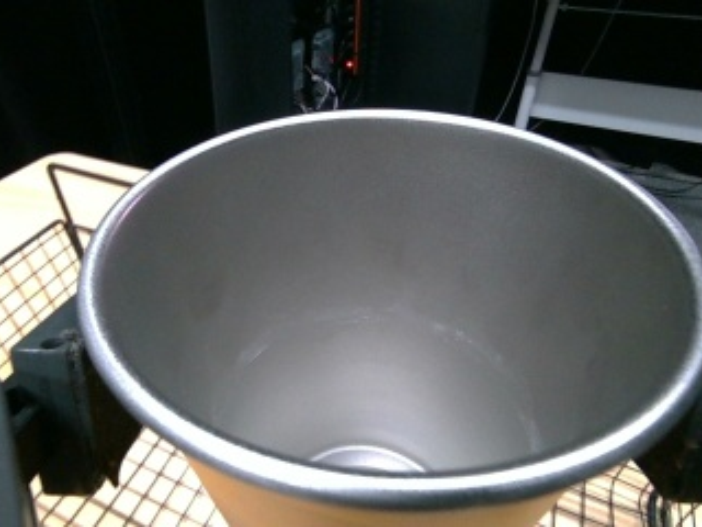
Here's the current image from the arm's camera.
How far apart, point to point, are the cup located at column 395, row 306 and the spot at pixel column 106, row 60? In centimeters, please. 141.6
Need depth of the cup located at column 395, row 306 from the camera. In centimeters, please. 13.1
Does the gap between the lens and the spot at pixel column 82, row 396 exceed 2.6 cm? Yes
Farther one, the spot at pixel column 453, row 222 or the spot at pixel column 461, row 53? spot at pixel column 461, row 53
